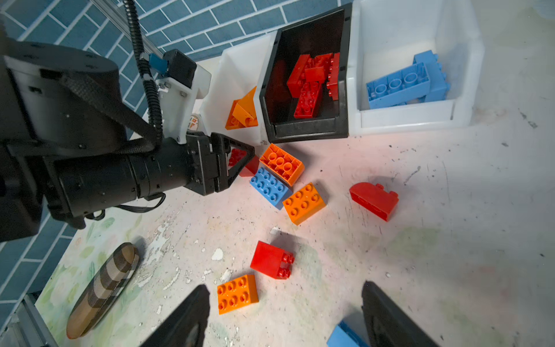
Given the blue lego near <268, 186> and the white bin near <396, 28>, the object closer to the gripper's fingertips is the blue lego.
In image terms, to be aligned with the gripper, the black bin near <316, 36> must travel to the left.
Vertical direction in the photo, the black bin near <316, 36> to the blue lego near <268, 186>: down.
